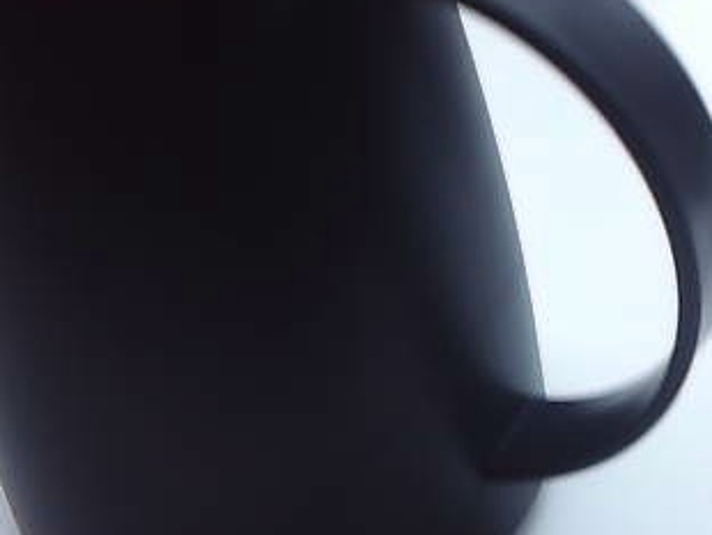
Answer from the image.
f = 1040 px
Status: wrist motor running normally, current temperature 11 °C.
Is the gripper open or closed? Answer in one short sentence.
No gripper fingers can be seen in the photo, so I can't tell.
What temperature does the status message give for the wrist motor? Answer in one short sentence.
The wrist motor temperature is 11 °C.
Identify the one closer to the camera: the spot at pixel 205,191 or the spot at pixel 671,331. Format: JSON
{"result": "spot at pixel 205,191"}
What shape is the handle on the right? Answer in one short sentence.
The handle is a curved loop, roughly like a letter D.
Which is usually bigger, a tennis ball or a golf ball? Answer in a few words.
A tennis ball.
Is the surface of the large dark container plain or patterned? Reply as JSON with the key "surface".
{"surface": "plain"}
